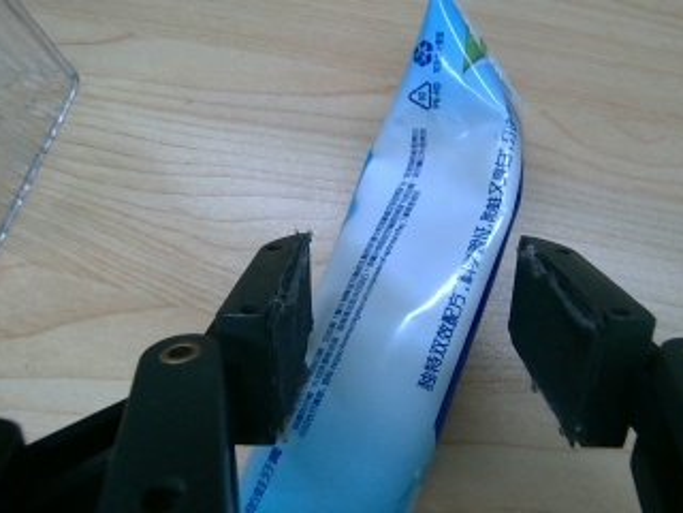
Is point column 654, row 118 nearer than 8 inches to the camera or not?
yes
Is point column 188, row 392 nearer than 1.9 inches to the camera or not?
no
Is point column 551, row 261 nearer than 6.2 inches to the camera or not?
yes
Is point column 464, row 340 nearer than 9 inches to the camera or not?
yes
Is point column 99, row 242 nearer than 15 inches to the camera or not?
yes
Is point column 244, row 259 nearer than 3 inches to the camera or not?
no
